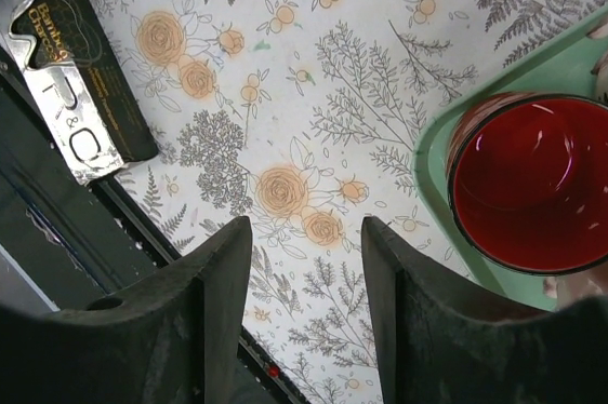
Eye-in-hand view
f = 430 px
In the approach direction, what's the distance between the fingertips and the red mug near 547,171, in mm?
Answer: 91 mm
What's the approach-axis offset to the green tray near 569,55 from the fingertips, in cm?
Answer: 13.9 cm
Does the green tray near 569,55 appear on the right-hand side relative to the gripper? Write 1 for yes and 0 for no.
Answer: 1
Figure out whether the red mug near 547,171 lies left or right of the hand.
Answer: right
